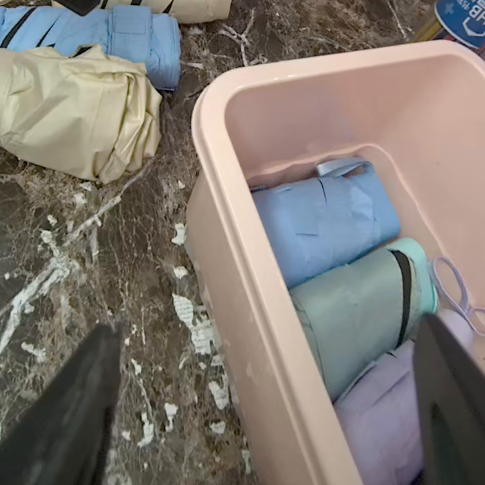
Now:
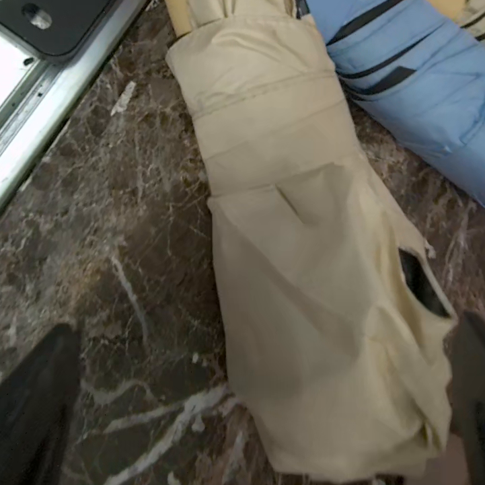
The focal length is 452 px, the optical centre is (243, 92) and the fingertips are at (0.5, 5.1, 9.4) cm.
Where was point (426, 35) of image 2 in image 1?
[53, 23]
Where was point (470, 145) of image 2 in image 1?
[114, 55]
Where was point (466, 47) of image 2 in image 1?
[81, 16]
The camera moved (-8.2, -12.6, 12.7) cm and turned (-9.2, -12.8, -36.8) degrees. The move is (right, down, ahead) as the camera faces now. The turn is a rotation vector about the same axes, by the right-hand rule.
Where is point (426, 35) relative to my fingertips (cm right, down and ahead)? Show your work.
Match in image 1: (53, 23)
Lens distortion: small
Corrected for the turn = (53, 23) rotated by (9.2, 12.8, 36.8) degrees = (250, -115)
Shift in x = 250 − 426 = -176 px
Pixels from centre = 250 − 243 = 7 px
Depth = (focal length × move right − pixels from centre × move ahead) / shift = (452 × (-8.2) − 7 × 12.7) / (-176) = (-3706.4 − 88.9) / (-176) = -3795.3 / (-176) = 21.6 cm
Right of the camera ≈ 8.7 cm
Down from the camera ≈ -2.5 cm
Offset = (right, down, depth) − fingertips = (8.7, -2.5, 21.6) − (0.5, 5.1, 9.4) = (8.2, -7.6, 12.2) cm
Between the fingers? no
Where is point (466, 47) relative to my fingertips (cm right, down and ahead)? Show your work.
Match in image 1: (81, 16)
Lens distortion: small
Corrected for the turn = (81, 16) rotated by (9.2, 12.8, 36.8) degrees = (276, -106)
Shift in x = 276 − 466 = -190 px
Pixels from centre = 276 − 243 = 33 px
Depth = (focal length × move right − pixels from centre × move ahead) / shift = (452 × (-8.2) − 33 × 12.7) / (-190) = (-3706.4 − 419.1) / (-190) = -4125.5 / (-190) = 21.7 cm
Right of the camera ≈ 10.7 cm
Down from the camera ≈ -2.0 cm
Offset = (right, down, depth) − fingertips = (10.7, -2.0, 21.7) − (0.5, 5.1, 9.4) = (10.2, -7.1, 12.3) cm
Between the fingers? no
